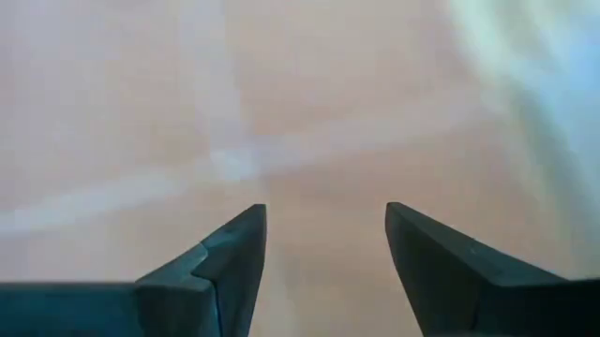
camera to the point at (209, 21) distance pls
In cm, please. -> Around 20 cm.
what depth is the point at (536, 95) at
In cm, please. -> Around 21 cm.
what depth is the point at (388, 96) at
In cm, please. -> Around 20 cm.
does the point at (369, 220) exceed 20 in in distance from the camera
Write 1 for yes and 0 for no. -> 0
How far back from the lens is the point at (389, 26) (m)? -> Around 0.21 m.
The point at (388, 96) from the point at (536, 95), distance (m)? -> Around 0.11 m.
